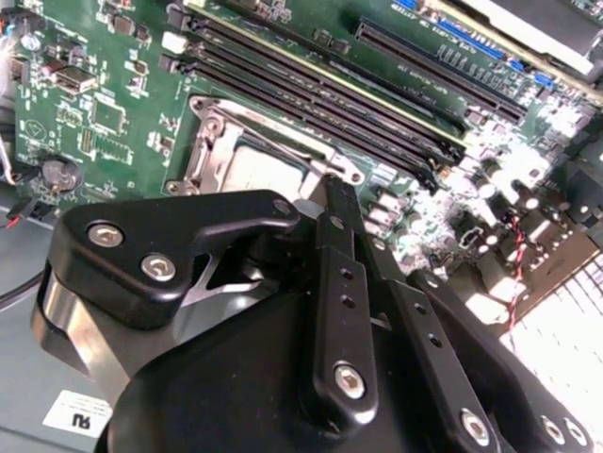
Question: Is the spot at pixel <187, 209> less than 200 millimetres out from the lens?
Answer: Yes.

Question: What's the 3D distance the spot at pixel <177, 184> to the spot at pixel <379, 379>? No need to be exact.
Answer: Roughly 181 millimetres.

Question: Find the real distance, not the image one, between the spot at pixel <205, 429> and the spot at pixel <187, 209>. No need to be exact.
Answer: Roughly 54 millimetres.

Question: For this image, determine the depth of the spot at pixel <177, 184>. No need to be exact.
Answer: Roughly 224 millimetres.

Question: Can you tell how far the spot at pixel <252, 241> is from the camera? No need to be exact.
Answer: Roughly 108 millimetres.

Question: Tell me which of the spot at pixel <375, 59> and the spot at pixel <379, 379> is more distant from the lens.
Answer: The spot at pixel <375, 59>.

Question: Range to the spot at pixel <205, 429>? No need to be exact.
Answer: Roughly 54 millimetres.

